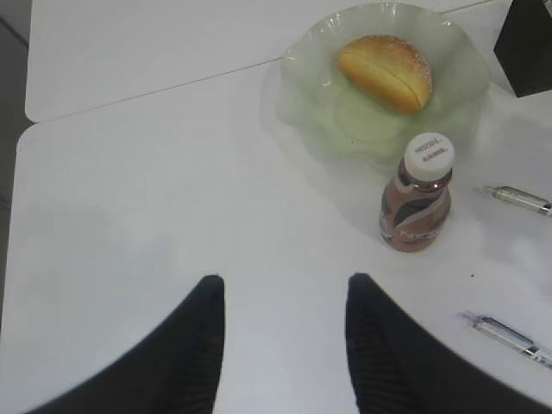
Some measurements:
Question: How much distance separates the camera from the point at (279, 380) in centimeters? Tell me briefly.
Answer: 40.2 centimetres or so.

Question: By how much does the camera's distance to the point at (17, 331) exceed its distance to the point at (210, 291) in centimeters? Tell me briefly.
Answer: Just about 36.7 centimetres.

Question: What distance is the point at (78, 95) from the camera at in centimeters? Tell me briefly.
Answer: About 59.7 centimetres from the camera.

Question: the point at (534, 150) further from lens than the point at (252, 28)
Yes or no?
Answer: No

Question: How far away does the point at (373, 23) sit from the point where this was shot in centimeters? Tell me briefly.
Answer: Somewhere near 50.9 centimetres.

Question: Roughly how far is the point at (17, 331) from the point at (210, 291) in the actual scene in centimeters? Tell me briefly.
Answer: They're about 47.3 centimetres apart.

